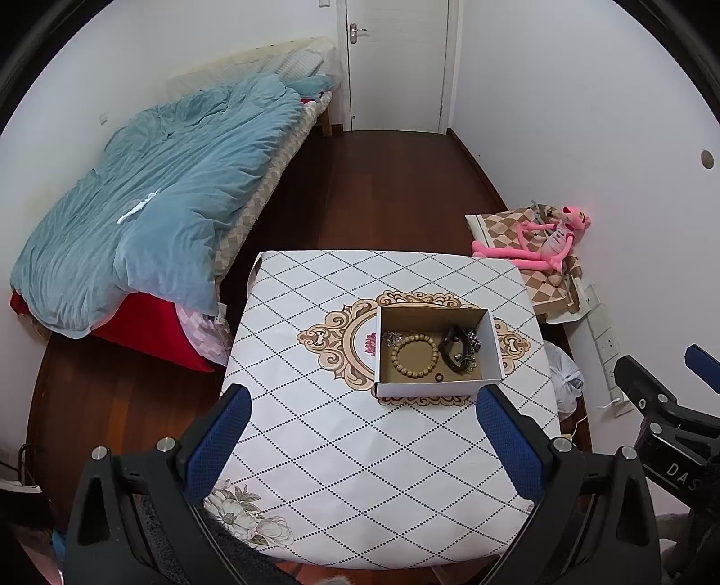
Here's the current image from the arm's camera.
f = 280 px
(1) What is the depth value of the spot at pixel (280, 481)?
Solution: ~0.324 m
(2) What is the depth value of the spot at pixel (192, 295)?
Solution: ~0.473 m
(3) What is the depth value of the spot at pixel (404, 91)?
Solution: ~1.786 m
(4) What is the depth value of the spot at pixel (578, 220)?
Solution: ~0.674 m
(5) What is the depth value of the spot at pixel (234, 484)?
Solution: ~0.315 m
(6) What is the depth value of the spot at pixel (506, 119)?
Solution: ~1.099 m
